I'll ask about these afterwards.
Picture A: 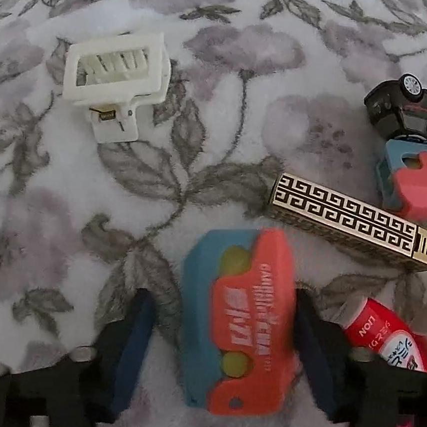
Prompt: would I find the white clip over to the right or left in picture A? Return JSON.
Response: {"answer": "left"}

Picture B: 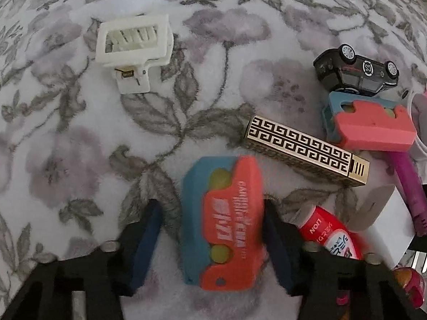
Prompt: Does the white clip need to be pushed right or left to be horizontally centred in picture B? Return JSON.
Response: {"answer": "right"}

